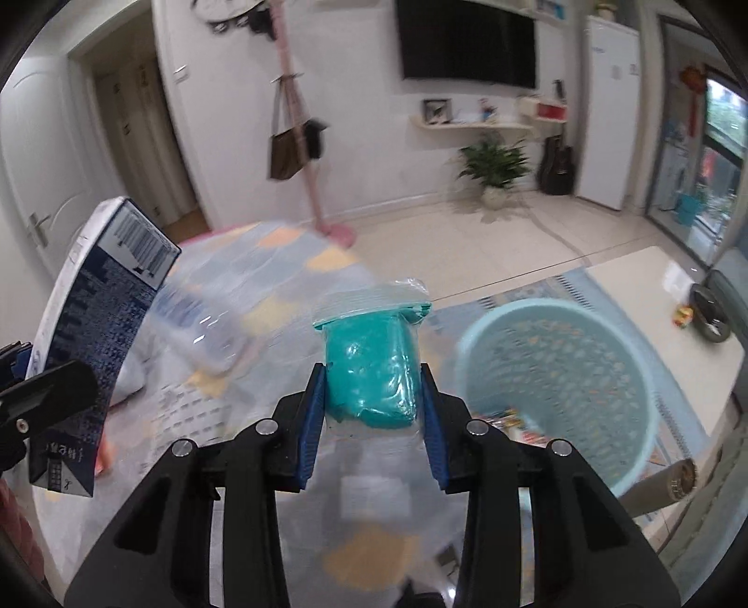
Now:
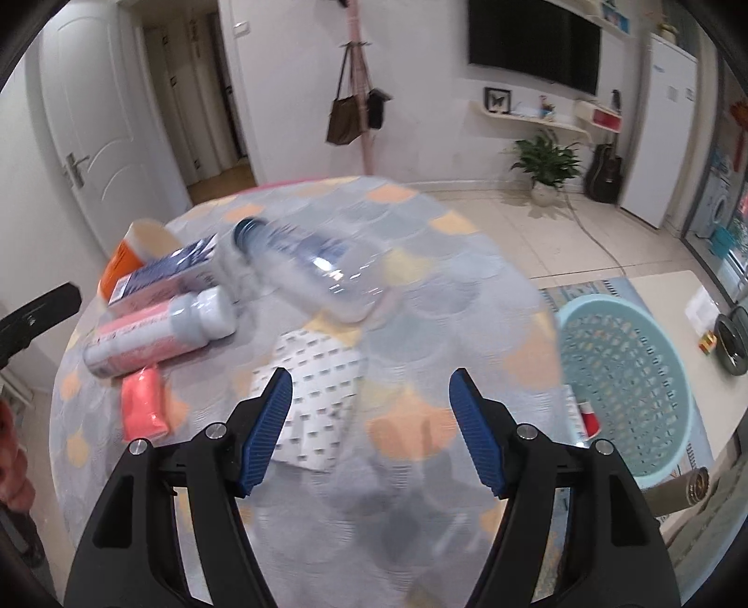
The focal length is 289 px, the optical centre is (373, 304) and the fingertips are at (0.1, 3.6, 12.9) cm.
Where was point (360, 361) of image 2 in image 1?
[221, 408]
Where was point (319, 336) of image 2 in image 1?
[186, 389]
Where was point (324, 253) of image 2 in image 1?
[187, 316]
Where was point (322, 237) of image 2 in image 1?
[190, 299]
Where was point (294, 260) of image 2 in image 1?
[171, 323]
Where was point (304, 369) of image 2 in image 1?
[174, 418]
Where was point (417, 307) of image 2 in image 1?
[275, 354]
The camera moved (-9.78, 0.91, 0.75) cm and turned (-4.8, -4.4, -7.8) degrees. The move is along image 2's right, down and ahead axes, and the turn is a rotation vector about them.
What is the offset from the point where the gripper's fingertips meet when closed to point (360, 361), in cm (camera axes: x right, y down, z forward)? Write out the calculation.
Match in image 1: (221, 408)
Lens distortion: too large to triangulate
Depth ≈ 19.3 cm
Right of the camera = (x − centre x) × depth ÷ focal length = (360 − 373) × 19.3 ÷ 289 = -0.9 cm
Down from the camera = (y − centre y) × depth ÷ focal length = (361 − 304) × 19.3 ÷ 289 = 3.8 cm
From the fingertips = (right, down, depth) − fingertips = (-0.9, 3.8, 19.3) − (0.1, 3.6, 12.9) = (-1.0, 0.2, 6.4) cm
Between the fingers? no
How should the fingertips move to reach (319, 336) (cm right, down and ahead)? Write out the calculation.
Match in image 1: (186, 389)
Lens distortion: too large to triangulate
Depth ≈ 18.7 cm
Right of the camera ≈ -3.6 cm
Down from the camera ≈ 2.2 cm
From the fingertips = (right, down, depth) − fingertips = (-3.6, 2.2, 18.7) − (0.1, 3.6, 12.9) = (-3.7, -1.4, 5.8) cm
Between the fingers? no
